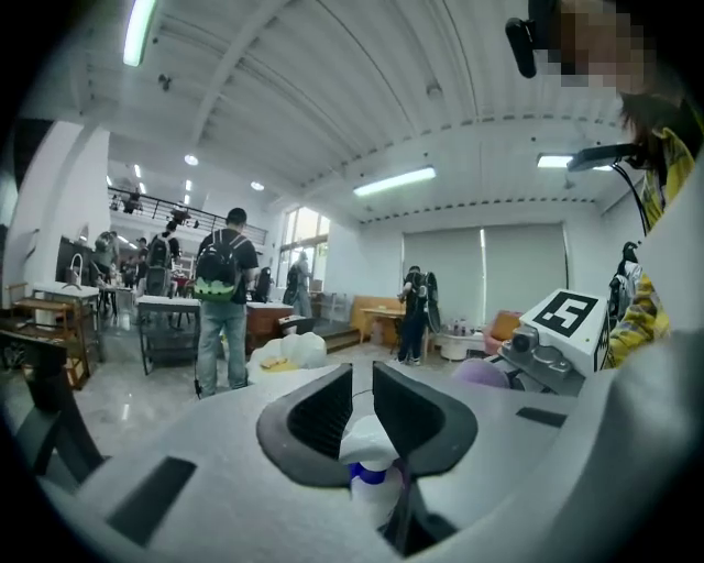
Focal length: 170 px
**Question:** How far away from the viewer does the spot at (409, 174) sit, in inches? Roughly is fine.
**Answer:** about 72 inches

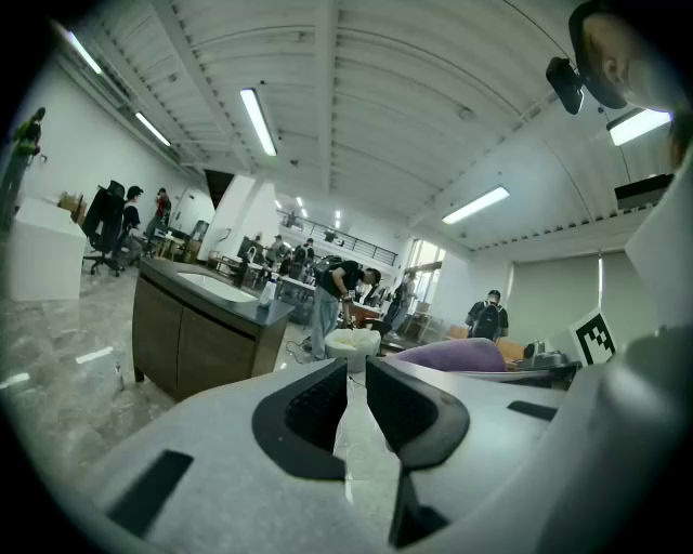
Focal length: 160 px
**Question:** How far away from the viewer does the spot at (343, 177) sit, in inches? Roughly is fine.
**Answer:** about 113 inches

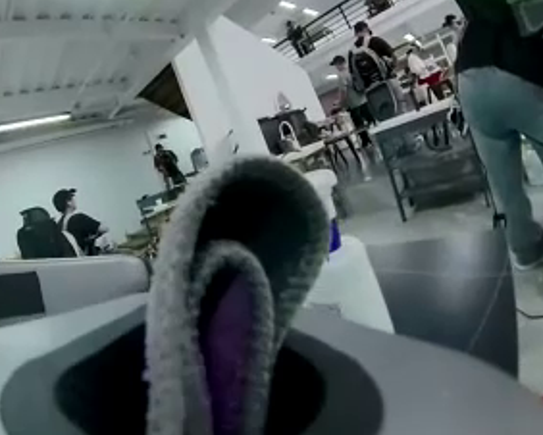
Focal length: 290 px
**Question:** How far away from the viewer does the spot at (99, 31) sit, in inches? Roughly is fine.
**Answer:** about 91 inches

